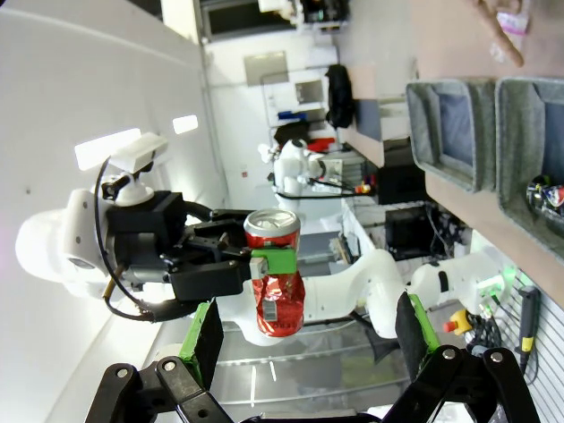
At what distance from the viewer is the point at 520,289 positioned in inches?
24.62

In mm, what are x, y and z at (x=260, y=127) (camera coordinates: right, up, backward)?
(-390, 1500, -5751)

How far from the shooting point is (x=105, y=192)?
0.278 meters

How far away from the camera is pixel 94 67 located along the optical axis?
84.73 inches

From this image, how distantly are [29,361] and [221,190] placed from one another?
4.600 m

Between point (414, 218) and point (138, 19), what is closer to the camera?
point (414, 218)

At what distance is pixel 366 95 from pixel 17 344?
7.585ft

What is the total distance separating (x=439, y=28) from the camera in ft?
2.084

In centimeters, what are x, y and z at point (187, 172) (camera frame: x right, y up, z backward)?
(-120.3, 50.5, -407.4)

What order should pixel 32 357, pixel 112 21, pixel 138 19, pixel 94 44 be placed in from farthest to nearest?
1. pixel 138 19
2. pixel 112 21
3. pixel 94 44
4. pixel 32 357

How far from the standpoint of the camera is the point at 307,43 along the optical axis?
5.408m

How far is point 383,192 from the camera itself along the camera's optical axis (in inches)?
73.25

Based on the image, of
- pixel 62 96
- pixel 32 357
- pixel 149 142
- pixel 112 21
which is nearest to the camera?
pixel 149 142

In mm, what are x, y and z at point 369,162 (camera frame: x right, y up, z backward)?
(549, 311, -2015)

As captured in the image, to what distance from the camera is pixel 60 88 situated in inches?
68.46

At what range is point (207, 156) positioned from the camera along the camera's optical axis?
5085 mm

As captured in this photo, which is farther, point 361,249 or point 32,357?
point 361,249

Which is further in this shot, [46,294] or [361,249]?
[361,249]

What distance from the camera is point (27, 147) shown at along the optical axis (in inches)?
56.56

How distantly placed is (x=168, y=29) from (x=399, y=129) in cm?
342.0

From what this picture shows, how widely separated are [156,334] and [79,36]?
252.3 centimetres

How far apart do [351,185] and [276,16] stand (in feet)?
15.427

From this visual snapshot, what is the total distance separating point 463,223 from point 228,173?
14.608 feet
